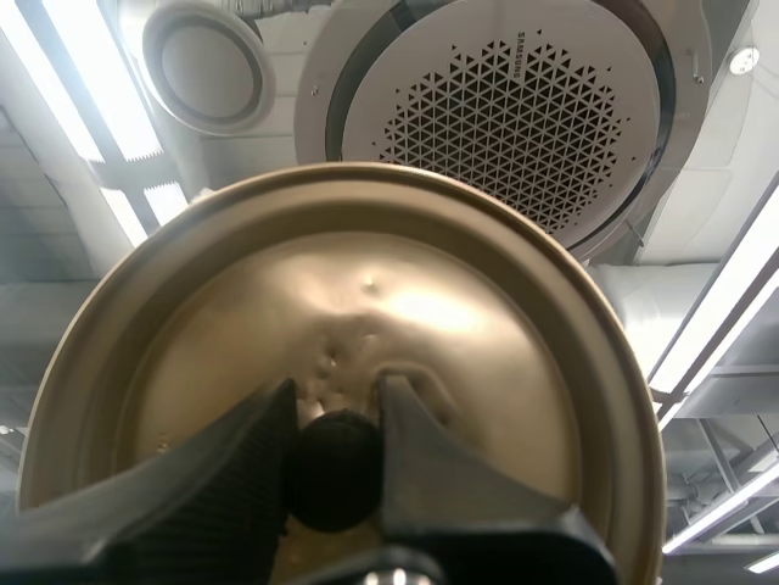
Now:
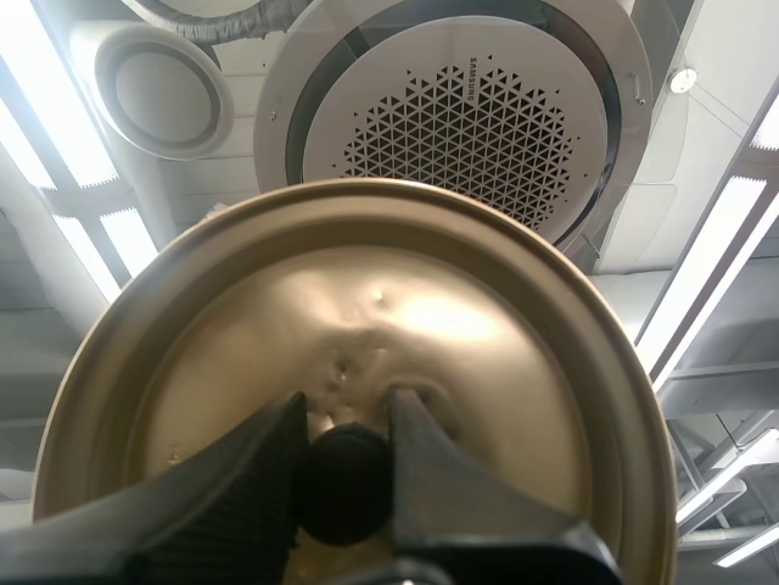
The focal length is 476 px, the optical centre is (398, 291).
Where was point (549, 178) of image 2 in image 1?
[595, 161]
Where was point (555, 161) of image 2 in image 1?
[602, 143]
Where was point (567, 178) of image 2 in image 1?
[614, 161]
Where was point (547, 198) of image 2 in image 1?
[591, 182]
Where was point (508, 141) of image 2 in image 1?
[553, 122]
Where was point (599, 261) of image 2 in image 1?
[642, 250]
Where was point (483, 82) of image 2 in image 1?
[531, 58]
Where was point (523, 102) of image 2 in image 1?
[572, 81]
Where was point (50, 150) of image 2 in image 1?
[99, 123]
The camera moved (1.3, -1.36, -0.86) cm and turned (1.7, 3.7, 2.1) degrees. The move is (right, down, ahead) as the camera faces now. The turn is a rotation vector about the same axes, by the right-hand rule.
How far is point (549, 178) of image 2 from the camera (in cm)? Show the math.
Same point in image 1: (595, 161)
Lens distortion: small
With the camera's turn undone = (595, 161) rotated by (-1.7, -3.7, -2.1) degrees = (554, 173)
Shift in x = 554 − 549 = 5 px, too small to triangulate
Depth ≈ 134.5 cm
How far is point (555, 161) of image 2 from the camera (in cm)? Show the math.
Same point in image 1: (602, 143)
Lens distortion: small
With the camera's turn undone = (602, 143) rotated by (-1.7, -3.7, -2.1) degrees = (560, 155)
Shift in y = 155 − 161 = -6 px, too small to triangulate
Depth ≈ 130.9 cm
